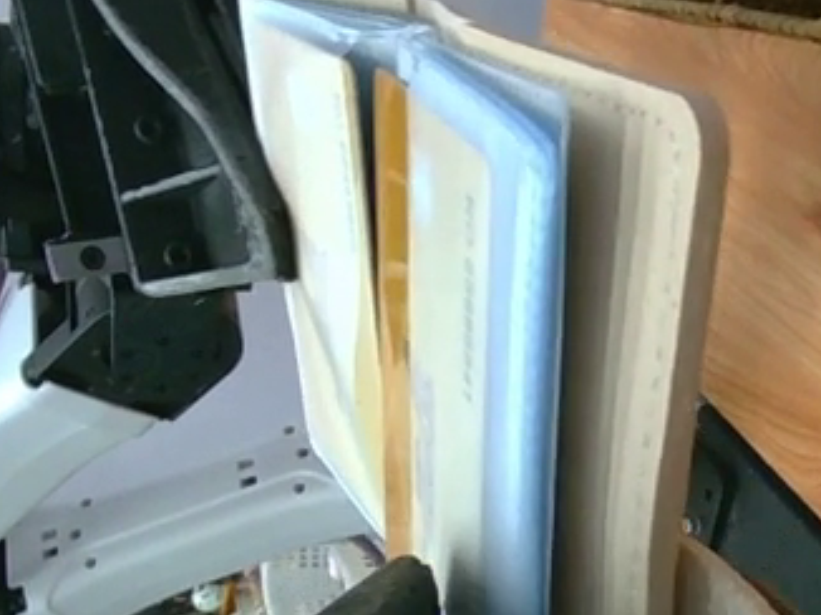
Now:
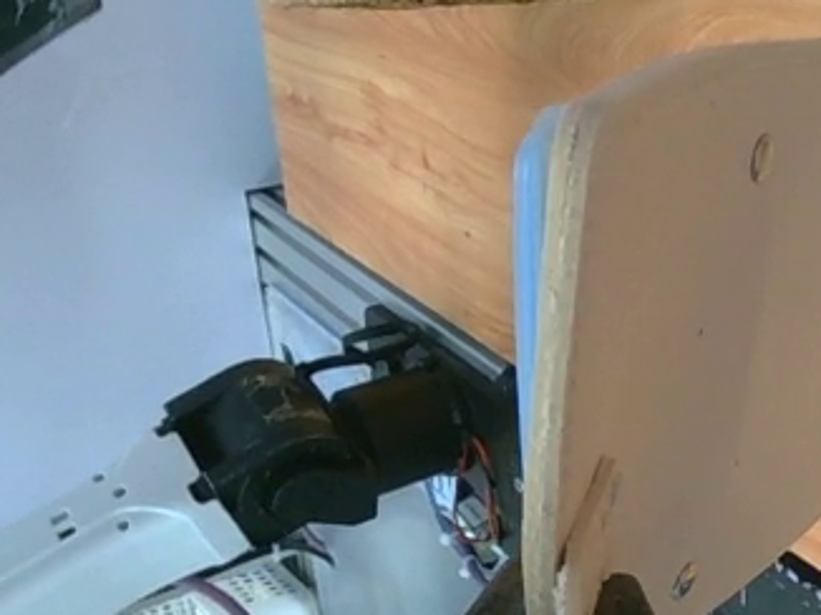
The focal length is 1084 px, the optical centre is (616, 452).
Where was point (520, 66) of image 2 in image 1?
[798, 108]
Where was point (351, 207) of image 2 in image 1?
hidden
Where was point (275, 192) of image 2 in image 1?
hidden
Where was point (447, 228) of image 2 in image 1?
hidden
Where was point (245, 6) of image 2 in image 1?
out of view
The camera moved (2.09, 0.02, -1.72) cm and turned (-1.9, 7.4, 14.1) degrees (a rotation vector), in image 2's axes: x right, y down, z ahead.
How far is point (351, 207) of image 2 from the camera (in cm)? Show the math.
In image 1: hidden, so can't triangulate
Depth ≈ 67.1 cm
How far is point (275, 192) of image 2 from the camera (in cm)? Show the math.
In image 1: hidden, so can't triangulate
Depth ≈ 81.5 cm
